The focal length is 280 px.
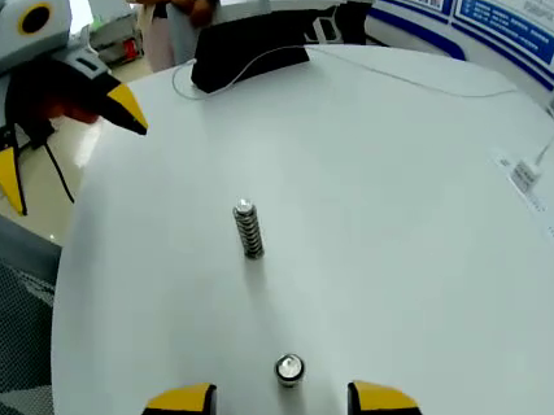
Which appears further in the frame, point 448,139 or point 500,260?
point 448,139

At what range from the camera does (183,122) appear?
14.39 inches

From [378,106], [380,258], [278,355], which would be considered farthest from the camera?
[378,106]

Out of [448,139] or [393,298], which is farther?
[448,139]

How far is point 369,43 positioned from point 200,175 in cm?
375.8

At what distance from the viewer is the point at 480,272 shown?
19.6 centimetres

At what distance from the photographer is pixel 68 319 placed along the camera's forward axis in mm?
183

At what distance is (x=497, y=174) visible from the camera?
28.4 centimetres

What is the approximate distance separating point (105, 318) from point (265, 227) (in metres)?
0.162

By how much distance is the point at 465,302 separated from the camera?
0.590ft

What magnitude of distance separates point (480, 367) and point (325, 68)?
52.1cm

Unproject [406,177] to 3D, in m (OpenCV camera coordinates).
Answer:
(0.140, -0.038, 0.274)

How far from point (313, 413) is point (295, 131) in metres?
0.295

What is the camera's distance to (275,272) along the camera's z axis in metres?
0.208

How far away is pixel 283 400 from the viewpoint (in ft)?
0.477

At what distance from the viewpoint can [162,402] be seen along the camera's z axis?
0.073 meters

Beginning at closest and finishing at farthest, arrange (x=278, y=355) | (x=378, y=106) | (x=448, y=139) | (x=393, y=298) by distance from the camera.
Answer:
(x=278, y=355) < (x=393, y=298) < (x=448, y=139) < (x=378, y=106)

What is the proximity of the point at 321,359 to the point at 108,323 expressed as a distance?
6.90 inches

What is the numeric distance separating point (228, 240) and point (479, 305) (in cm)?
22.7

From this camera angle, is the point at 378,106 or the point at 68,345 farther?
the point at 378,106

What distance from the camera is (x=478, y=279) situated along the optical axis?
0.630 feet

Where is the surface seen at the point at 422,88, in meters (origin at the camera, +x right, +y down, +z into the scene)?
(0.269, -0.240, 0.436)

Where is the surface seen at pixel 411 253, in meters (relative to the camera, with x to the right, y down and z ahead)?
(0.116, 0.036, 0.213)
